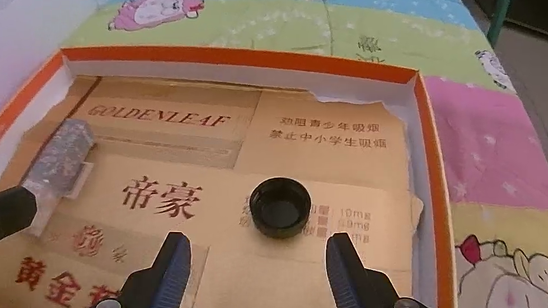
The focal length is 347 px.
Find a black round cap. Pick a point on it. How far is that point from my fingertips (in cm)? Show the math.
Where the fingertips would meet: pixel (263, 246), depth ≈ 12.9 cm
Black round cap: pixel (280, 206), depth ≈ 17.4 cm
Forward = object depth - fingertip depth = 17.4 - 12.9 = 4.5 cm
Right of the fingertips ≈ 0.9 cm
Down from the fingertips ≈ -0.8 cm
Distance = sqrt(forward^2 + right^2 + down^2) = sqrt(4.5^2 + 0.9^2 + (-0.8)^2) = 4.7 cm
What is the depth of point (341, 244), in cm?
10.6
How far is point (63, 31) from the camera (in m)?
0.368
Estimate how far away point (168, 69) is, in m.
0.261
